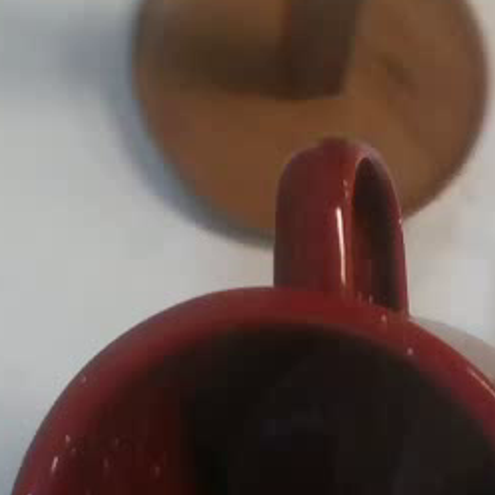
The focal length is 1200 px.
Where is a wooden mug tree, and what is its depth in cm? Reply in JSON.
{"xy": [298, 24], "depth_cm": 44.2}
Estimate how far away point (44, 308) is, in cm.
47.6
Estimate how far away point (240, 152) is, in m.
0.49
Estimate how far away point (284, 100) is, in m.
0.49
